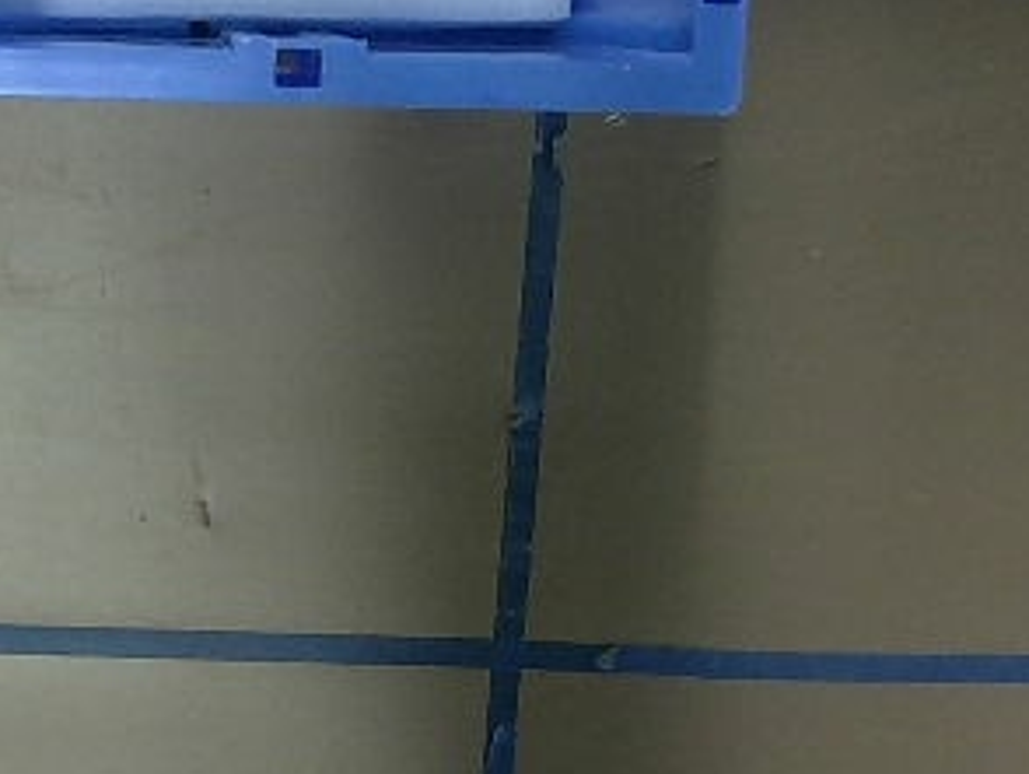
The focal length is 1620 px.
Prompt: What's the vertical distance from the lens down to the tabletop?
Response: 0.498 metres

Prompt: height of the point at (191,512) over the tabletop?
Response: 0.000 metres

